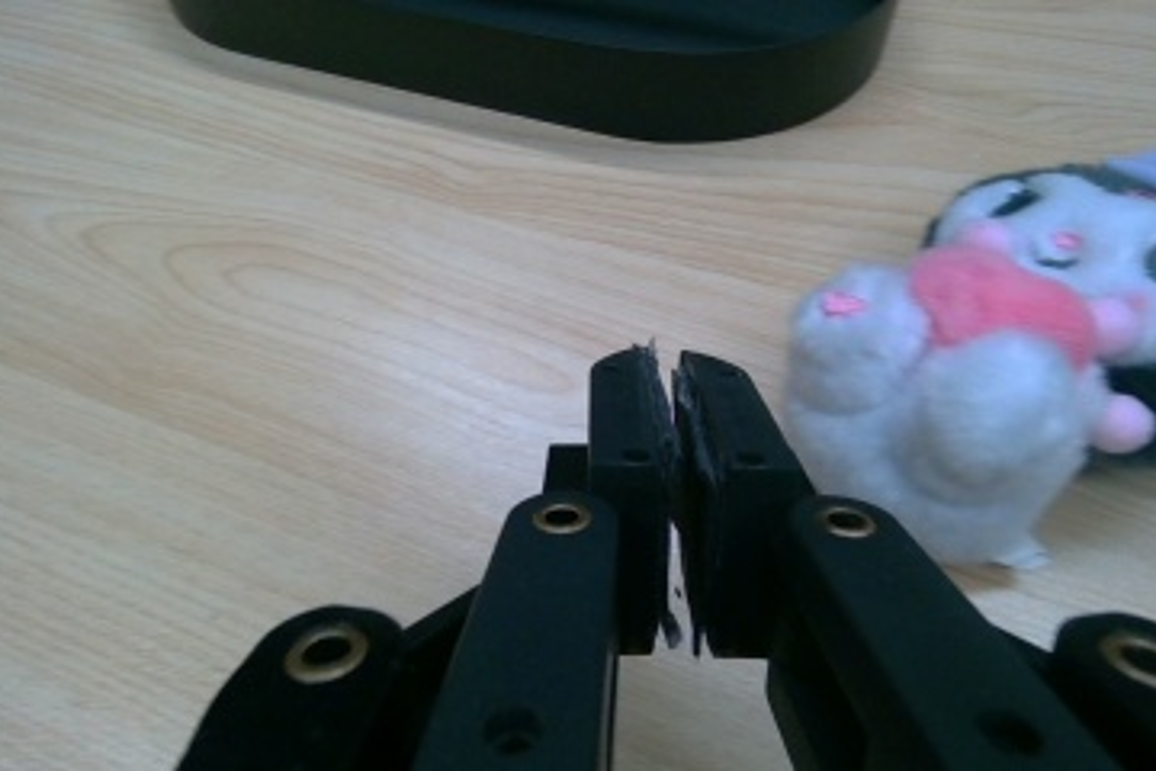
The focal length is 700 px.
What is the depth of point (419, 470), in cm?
15.4
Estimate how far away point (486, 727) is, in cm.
4.8
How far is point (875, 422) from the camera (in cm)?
12.7
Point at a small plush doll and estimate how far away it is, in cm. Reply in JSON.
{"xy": [955, 406], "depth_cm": 11.5}
